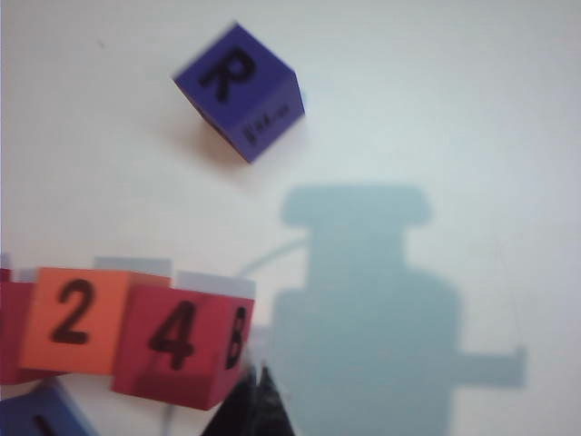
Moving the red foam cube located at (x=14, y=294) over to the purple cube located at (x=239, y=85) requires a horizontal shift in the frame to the right.
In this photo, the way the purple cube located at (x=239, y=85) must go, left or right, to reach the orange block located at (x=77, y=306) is left.
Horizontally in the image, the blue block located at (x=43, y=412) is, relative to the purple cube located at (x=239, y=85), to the left.
